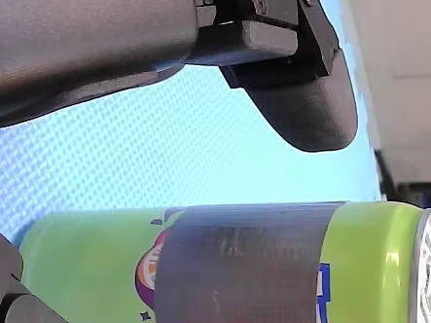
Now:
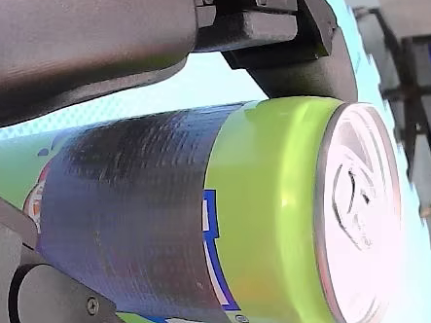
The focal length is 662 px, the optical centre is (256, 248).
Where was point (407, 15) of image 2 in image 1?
[407, 161]
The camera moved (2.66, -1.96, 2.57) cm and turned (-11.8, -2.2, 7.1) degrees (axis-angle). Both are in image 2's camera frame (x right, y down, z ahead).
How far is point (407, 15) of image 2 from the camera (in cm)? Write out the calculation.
Same point in image 1: (407, 161)
Lens distortion: too large to triangulate
Depth by eye ≈ 245.3 cm
